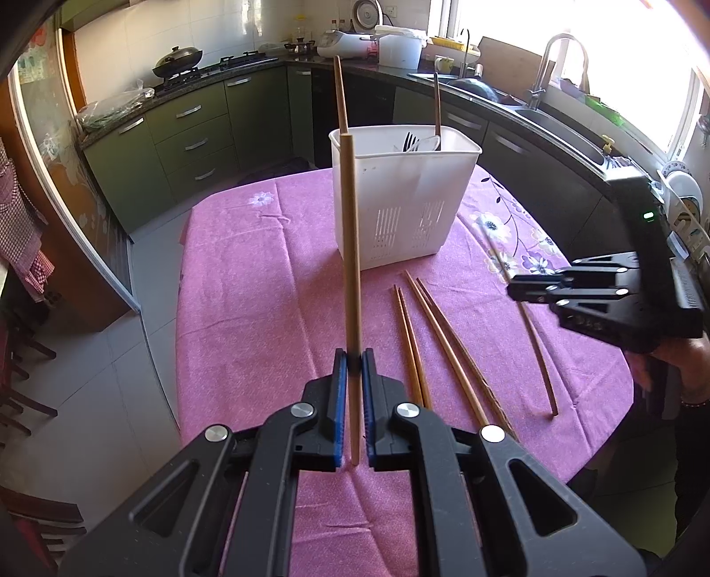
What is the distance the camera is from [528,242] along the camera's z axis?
0.378 metres

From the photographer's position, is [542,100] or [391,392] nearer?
[391,392]

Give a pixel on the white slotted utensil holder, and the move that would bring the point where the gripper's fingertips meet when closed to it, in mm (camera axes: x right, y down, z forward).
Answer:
(399, 199), offset (44, -121, 116)

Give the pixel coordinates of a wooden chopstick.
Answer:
[350,248]

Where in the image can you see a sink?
(563, 133)

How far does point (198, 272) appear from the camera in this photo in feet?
1.055

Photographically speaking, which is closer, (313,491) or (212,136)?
(313,491)

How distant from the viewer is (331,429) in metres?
0.075

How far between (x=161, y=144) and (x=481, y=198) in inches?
61.46

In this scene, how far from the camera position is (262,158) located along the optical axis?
161.2 centimetres

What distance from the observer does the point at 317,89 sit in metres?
1.144

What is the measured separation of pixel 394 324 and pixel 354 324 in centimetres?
18.3

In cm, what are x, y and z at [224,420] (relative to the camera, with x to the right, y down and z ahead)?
(-12.3, 12.5, 22.1)

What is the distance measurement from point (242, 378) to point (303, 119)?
162.5cm

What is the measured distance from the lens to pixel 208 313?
28.9 centimetres

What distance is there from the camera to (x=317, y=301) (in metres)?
0.303

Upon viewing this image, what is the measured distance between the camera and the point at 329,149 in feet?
4.611

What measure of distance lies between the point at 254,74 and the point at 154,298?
1342 mm

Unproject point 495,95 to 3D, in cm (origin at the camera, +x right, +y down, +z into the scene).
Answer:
(57.1, -77.8, 76.5)

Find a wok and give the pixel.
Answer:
(177, 60)

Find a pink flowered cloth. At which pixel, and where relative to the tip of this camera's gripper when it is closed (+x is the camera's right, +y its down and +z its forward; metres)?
(248,310), offset (-0.117, -0.012, 0.162)

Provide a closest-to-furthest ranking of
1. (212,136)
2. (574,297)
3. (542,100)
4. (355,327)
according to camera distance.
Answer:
1. (355,327)
2. (574,297)
3. (542,100)
4. (212,136)
